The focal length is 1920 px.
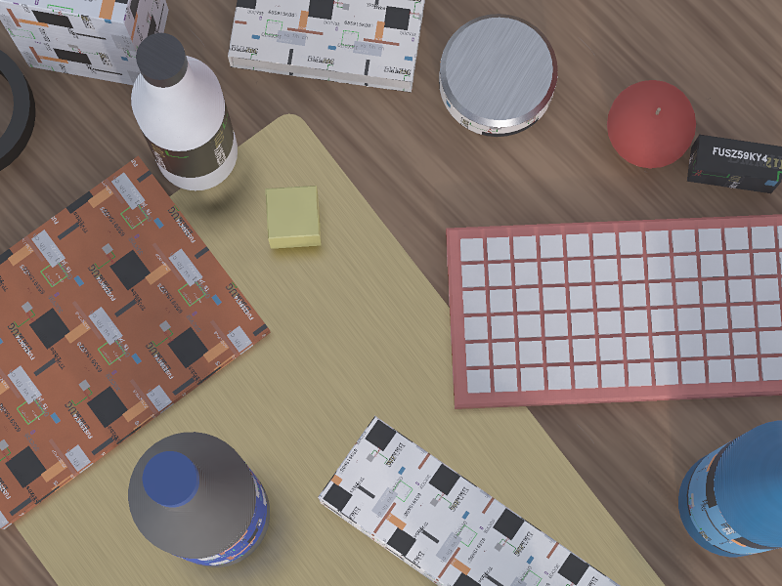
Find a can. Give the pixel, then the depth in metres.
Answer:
(498, 75), 1.378 metres

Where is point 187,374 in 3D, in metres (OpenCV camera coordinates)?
(-0.144, 0.058, 1.361)

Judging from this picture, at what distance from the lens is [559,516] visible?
1.357 meters

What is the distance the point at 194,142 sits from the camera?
4.166 feet

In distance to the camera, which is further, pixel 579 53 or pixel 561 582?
pixel 579 53

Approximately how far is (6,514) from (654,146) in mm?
523

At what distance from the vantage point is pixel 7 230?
1392 mm

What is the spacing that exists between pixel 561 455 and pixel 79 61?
44.4cm

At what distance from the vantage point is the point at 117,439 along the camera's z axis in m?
1.352

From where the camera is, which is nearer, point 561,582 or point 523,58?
point 561,582

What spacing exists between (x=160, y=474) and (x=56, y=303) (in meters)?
0.341

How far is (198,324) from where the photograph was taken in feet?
4.485

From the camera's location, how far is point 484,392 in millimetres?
1355

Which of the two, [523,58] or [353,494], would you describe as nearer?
[353,494]

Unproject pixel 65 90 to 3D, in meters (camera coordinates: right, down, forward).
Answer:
(-0.240, -0.149, 1.411)

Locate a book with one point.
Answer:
[106, 331]

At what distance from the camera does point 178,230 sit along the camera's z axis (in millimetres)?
1379

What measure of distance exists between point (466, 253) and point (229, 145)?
18.6 cm

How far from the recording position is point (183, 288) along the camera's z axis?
54.00 inches
